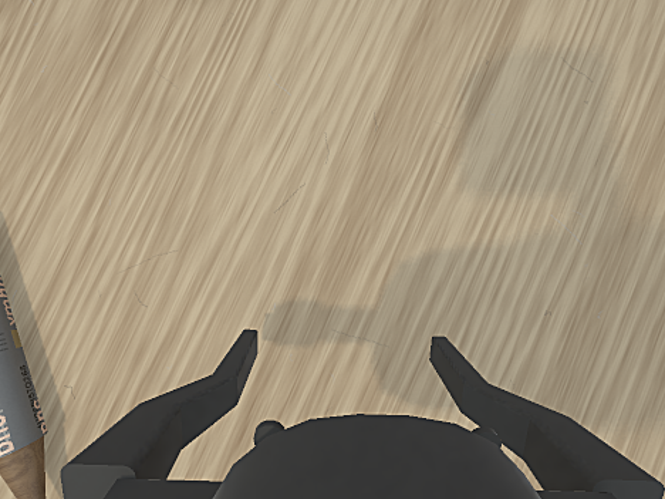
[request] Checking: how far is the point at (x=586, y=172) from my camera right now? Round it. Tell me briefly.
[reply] Roughly 13 centimetres.
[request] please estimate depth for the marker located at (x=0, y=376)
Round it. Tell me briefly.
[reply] I'd estimate 11 centimetres.
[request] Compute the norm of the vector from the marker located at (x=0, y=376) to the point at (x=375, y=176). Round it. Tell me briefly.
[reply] Looks like 16 centimetres.
